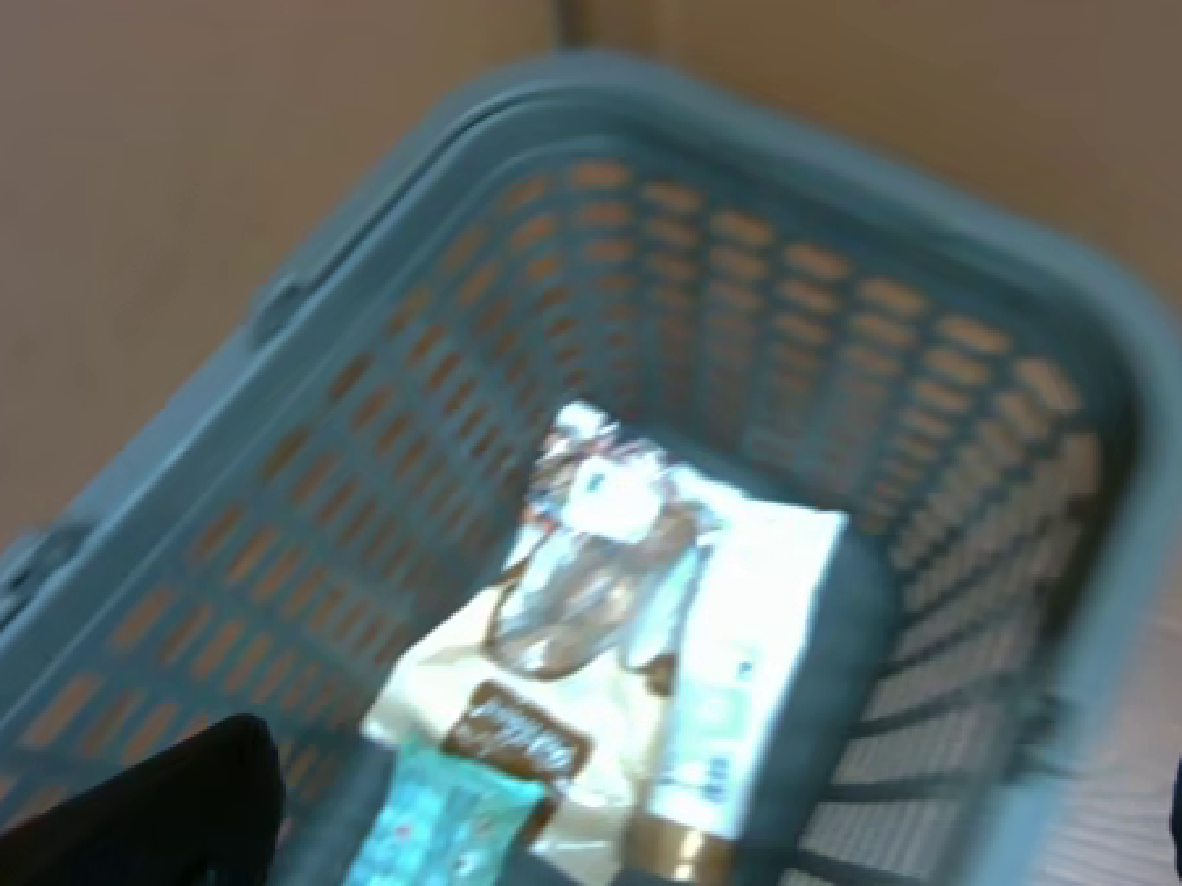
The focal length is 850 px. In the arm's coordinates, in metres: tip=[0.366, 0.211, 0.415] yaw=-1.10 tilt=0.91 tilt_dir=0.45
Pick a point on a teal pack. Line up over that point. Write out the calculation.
Teal pack: at (457, 811)
Going straight down, the gripper lands at: (686, 851)
Error right in the picture ≈ -0.118 m
Error up in the picture ≈ 0.017 m
Picture right, in the arm's axes = (cos(yaw), sin(yaw)) = (cos(-1.10), sin(-1.10)) = (0.454, -0.891)
Picture up, in the arm's axes = (-sin(yaw), cos(yaw)) = (0.891, 0.454)
Move = error right × picture right + error up × picture up = -0.118 × (0.454, -0.891) + 0.017 × (0.891, 0.454) = (-0.038, 0.113) m
Target = tip + move = (0.366, 0.211) + (-0.038, 0.113) = (0.328, 0.324) m
Distance to move = √((-0.038)² + 0.113²) = 0.119 m
Lined up before moving (within 0.02 m)? 0.119 ≥ 0.02, so no
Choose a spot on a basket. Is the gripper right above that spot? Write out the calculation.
Basket: at (614, 242)
Going straight down, the gripper lands at: (686, 851)
Error right in the picture ≈ -0.042 m
Error up in the picture ≈ 0.264 m
Picture right, in the arm's axes = (cos(yaw), sin(yaw)) = (cos(-1.10), sin(-1.10)) = (0.454, -0.891)
Picture up, in the arm's axes = (-sin(yaw), cos(yaw)) = (0.891, 0.454)
Move = error right × picture right + error up × picture up = -0.042 × (0.454, -0.891) + 0.264 × (0.891, 0.454) = (0.216, 0.157) m
Target = tip + move = (0.366, 0.211) + (0.216, 0.157) = (0.582, 0.368) m
Distance to move = √(0.216² + 0.157²) = 0.267 m
Lined up (within 0.02 m)? 0.267 ≥ 0.02, so no
